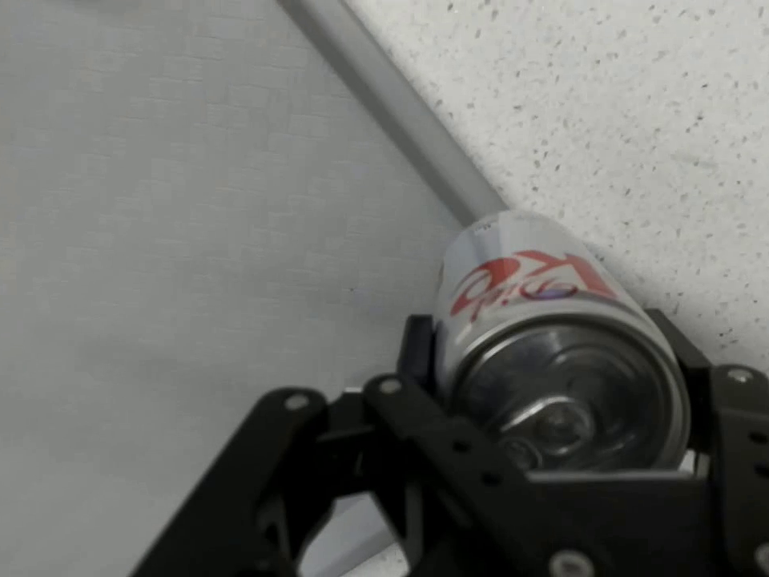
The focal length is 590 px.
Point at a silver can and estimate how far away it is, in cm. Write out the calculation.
Position in the image: (557, 371)
Opposite edges: (436, 340), (665, 340)
Size in the image = 665 − 436 = 229 px
Actual size ≈ 5.3 cm
Depth = focal length × actual size / size in the image = 590 × 5.3 / 229 = 13.7 cm
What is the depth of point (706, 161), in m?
0.238
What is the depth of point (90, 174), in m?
0.255
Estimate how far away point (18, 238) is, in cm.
26.6
